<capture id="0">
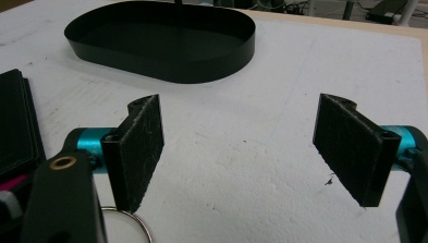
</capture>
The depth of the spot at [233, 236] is 15.3 cm.
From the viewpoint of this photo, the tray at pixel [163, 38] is 36.9 cm away.
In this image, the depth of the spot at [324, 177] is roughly 17.6 cm.
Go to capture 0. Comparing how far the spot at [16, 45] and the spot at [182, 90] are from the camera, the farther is the spot at [16, 45].
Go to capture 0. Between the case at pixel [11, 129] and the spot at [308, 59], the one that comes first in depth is the case at pixel [11, 129].
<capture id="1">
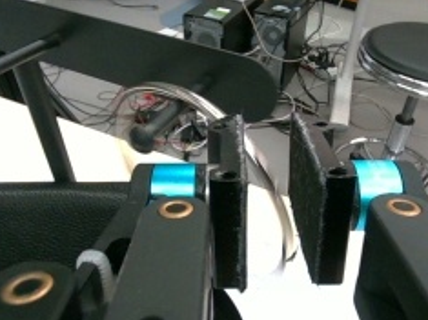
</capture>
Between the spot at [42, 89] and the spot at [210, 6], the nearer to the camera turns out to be the spot at [42, 89].
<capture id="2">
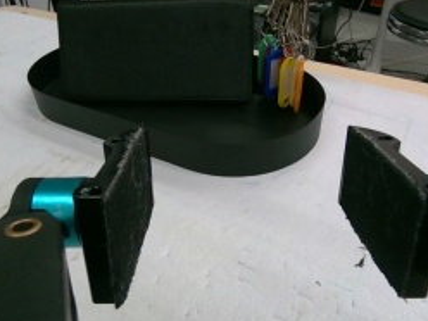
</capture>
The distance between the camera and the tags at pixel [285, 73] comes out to 32.7 cm.
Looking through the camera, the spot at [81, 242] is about 8.2 cm away.
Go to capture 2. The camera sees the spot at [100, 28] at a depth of 35.6 cm.
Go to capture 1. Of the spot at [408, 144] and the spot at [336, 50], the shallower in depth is the spot at [408, 144].
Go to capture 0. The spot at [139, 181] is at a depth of 8.4 cm.
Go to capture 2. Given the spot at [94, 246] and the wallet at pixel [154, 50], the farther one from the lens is the wallet at pixel [154, 50].
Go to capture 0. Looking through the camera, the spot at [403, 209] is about 6.7 cm away.
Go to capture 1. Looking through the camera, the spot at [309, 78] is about 180.7 cm away.
